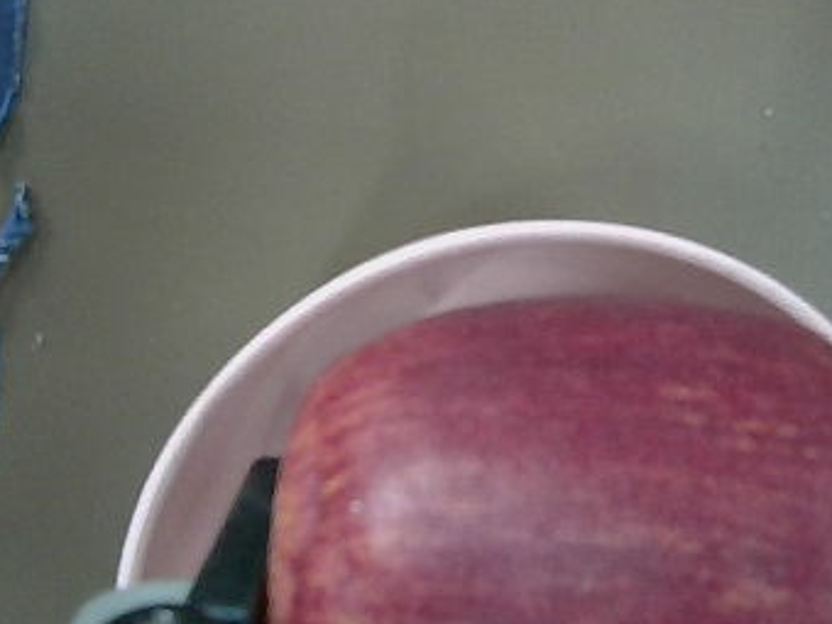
What's the z-distance of the apple from the camera, in metres? Round it.

The photo places the apple at a depth of 0.11 m.

